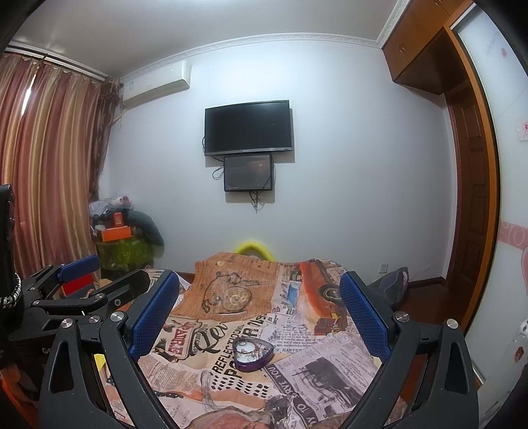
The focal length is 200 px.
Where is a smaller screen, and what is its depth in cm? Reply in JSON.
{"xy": [248, 173], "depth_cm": 158.6}
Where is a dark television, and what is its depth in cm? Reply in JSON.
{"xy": [248, 127], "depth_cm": 153.3}
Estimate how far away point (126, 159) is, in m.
1.834
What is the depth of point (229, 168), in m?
1.603
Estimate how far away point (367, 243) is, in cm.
158.1
